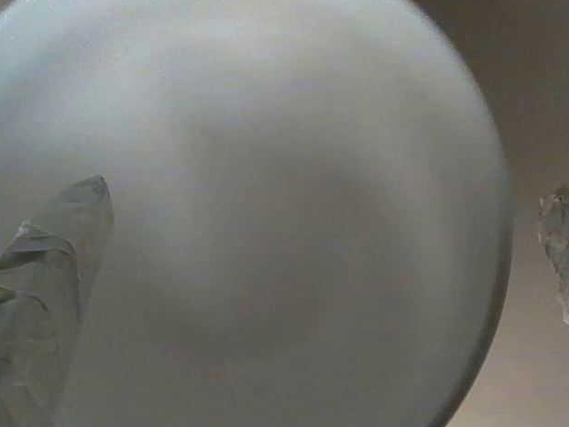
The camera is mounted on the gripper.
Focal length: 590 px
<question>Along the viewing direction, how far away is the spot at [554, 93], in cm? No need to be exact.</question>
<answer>17 cm</answer>
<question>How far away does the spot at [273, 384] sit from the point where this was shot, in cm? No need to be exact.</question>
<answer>13 cm</answer>
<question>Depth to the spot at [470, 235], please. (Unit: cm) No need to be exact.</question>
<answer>12 cm</answer>
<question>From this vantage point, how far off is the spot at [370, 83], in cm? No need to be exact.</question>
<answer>14 cm</answer>
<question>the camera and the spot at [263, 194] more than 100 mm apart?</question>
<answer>yep</answer>
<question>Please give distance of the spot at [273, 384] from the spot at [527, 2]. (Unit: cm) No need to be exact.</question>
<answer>13 cm</answer>
